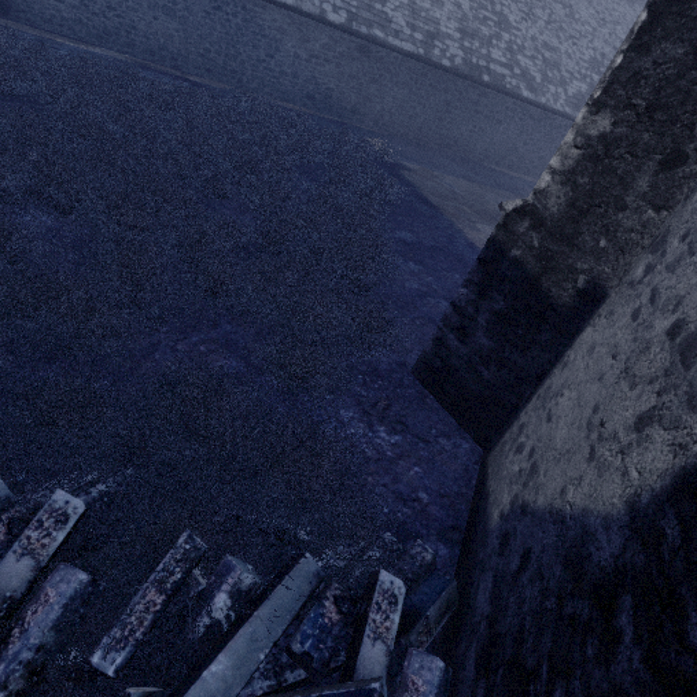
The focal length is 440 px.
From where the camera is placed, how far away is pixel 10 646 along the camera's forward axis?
1.93m

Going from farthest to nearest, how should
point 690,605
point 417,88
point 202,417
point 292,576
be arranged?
point 417,88 → point 202,417 → point 292,576 → point 690,605

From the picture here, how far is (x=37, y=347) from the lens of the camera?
3716 mm

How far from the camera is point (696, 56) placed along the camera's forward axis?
3.14m

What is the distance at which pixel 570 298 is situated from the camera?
395cm

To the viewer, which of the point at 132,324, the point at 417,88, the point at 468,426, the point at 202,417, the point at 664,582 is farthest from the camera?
the point at 417,88

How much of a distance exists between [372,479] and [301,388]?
125 cm

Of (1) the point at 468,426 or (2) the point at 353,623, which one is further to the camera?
(1) the point at 468,426

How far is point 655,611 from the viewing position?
56.2 inches

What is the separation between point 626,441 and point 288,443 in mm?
2188

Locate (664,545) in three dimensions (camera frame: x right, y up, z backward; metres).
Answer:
(1.11, -0.70, -1.55)

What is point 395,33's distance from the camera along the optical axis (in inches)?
677

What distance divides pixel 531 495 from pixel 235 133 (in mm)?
10108

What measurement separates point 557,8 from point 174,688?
93.5ft

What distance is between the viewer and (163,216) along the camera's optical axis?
6.07 m

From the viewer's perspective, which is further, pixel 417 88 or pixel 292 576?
pixel 417 88

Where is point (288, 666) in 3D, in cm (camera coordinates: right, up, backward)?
(-35, -186, -246)

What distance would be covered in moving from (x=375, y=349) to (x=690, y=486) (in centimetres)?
402

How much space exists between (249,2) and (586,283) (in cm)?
1669

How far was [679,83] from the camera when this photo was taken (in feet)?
10.6

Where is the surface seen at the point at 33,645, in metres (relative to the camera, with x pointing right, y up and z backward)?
(-1.47, -1.39, -1.94)

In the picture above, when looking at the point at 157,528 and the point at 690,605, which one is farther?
the point at 157,528

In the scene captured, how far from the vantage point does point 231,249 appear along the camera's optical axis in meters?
5.94
